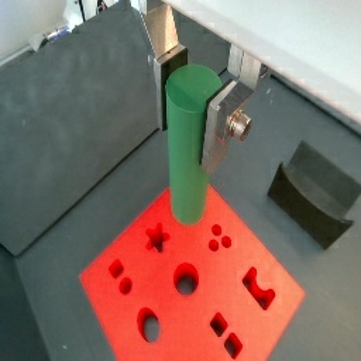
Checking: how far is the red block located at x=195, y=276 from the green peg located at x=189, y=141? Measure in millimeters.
About 241 mm.

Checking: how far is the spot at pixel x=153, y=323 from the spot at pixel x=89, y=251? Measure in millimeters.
About 150 mm.

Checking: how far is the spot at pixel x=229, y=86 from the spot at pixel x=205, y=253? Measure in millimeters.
About 242 mm.

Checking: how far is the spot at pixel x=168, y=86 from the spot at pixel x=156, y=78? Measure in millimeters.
About 9 mm.

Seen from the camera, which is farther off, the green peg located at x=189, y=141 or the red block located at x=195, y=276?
The red block.

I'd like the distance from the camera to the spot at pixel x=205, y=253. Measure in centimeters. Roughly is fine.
About 33 cm.

